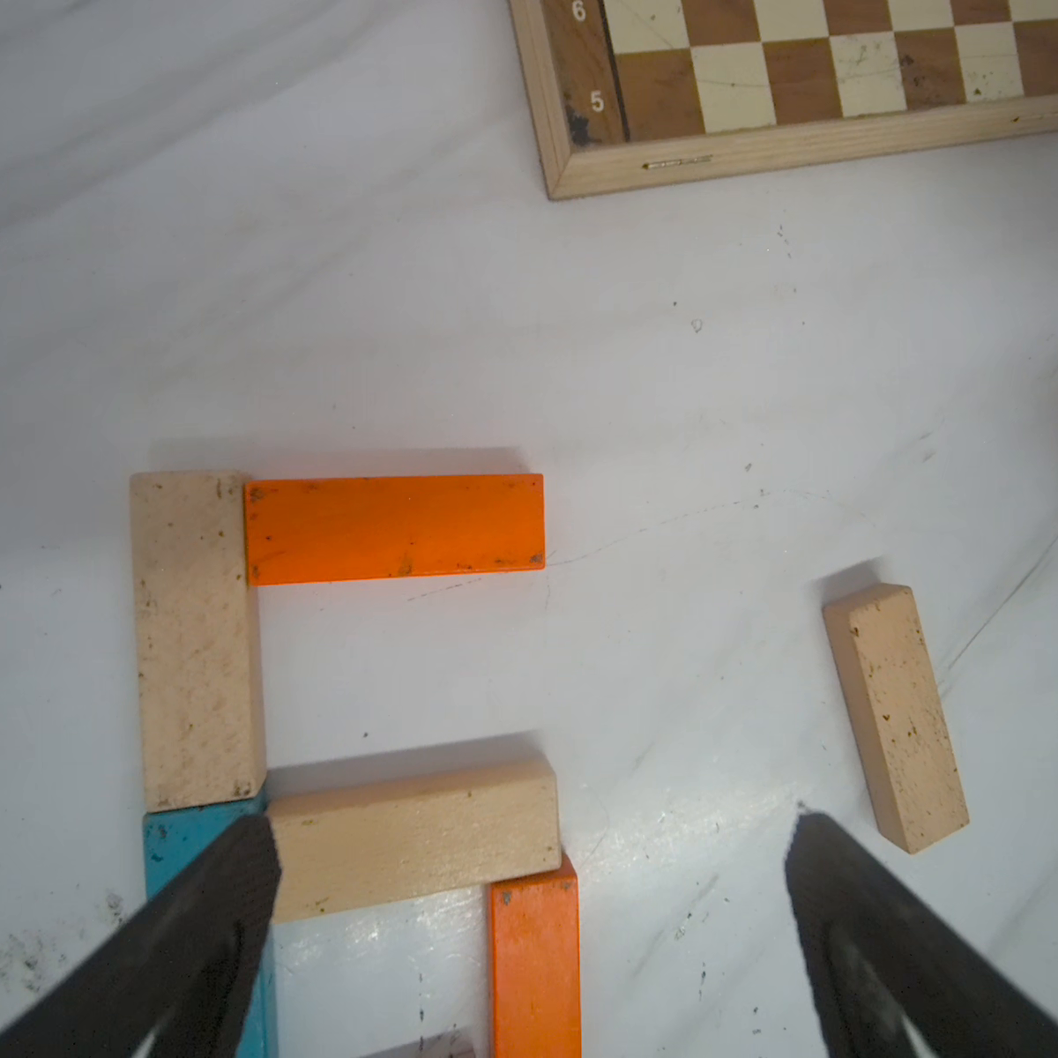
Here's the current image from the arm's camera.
Input: What is the distance between the orange top bar seen at 334,526 and the teal block seen at 182,831, measured point to point (cm)?
Output: roughly 9.0 cm
Input: What length does the orange top bar seen at 334,526 have (cm)?
Output: roughly 8.8 cm
